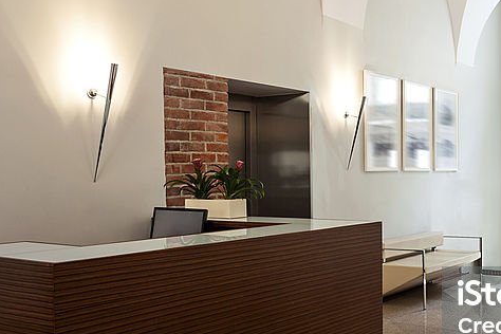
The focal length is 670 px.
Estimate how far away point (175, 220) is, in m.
4.367
